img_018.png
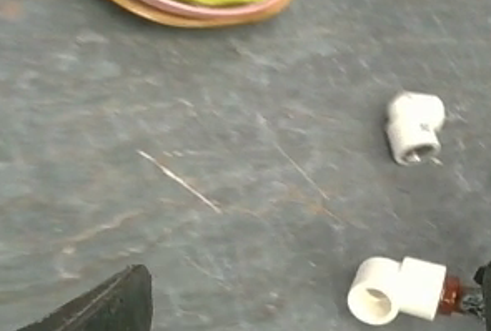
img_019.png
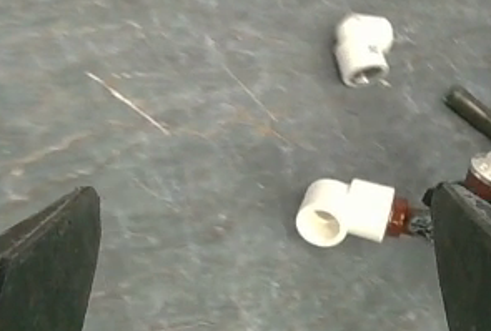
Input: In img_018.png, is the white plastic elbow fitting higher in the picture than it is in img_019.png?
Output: no
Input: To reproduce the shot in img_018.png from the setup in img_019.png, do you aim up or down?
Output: up
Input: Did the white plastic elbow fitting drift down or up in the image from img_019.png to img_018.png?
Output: down
